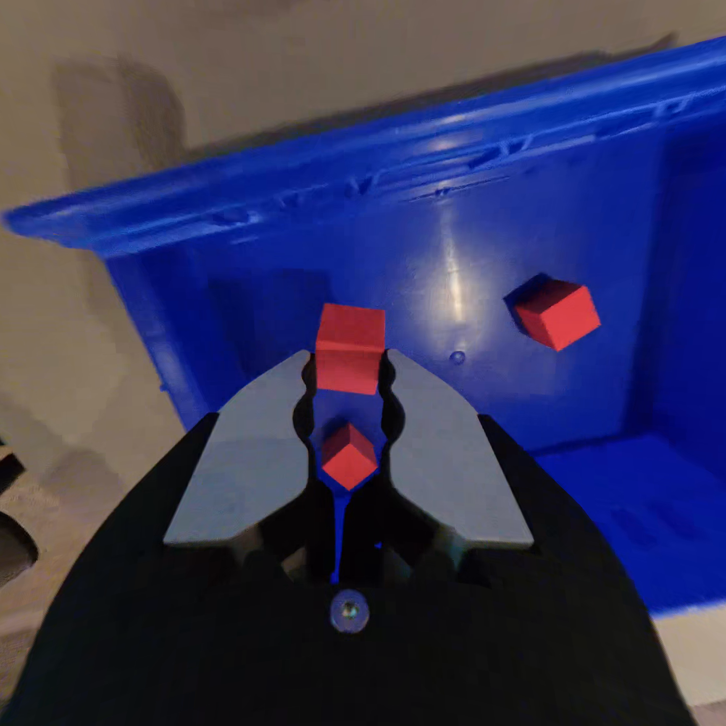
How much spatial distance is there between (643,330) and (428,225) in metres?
0.152

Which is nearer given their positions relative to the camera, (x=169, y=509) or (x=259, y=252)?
(x=169, y=509)

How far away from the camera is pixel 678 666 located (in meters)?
0.376

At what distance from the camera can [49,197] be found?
0.161m

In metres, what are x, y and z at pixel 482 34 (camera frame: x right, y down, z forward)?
(0.052, -0.145, 0.160)

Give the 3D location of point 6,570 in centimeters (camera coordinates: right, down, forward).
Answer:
(-29.7, 17.3, 26.0)

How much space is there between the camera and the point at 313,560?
21.0 centimetres

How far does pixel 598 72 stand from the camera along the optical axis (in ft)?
0.265

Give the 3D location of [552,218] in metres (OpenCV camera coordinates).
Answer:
(0.100, -0.076, 0.189)

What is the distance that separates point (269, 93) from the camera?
0.158 metres

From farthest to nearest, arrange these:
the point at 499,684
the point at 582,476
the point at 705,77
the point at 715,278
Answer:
1. the point at 582,476
2. the point at 715,278
3. the point at 705,77
4. the point at 499,684

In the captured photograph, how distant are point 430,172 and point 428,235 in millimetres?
66

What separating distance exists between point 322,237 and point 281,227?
2.1cm

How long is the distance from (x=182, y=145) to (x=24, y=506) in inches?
57.00

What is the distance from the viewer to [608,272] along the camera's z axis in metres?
0.203

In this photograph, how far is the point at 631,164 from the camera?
0.603 ft

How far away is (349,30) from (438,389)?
6.41 inches

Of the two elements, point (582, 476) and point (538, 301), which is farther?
point (582, 476)

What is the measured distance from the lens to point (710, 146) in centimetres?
17.8

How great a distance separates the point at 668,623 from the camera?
1.124 ft

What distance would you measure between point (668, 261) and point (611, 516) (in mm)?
150

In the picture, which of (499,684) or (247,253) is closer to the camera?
(499,684)

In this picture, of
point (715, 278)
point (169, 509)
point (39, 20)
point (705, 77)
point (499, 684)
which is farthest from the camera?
point (715, 278)
